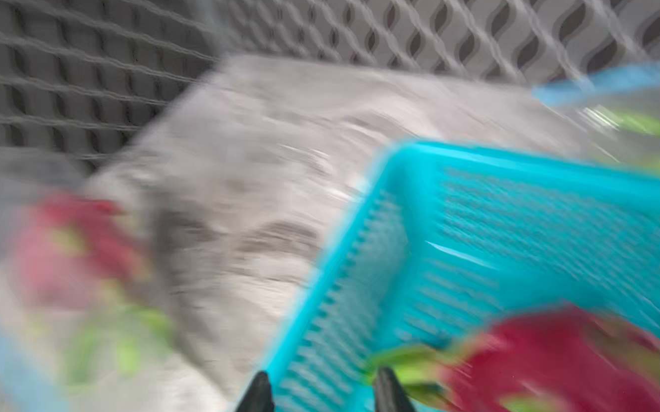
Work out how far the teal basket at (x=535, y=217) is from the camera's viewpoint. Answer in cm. 28.3 cm
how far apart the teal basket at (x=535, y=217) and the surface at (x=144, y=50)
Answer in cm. 73.9 cm
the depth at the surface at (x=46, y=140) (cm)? 58.3 cm
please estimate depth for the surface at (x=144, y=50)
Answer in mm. 672 mm
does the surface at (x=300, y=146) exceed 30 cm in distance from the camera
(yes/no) yes
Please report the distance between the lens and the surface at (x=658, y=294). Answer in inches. 10.2 in
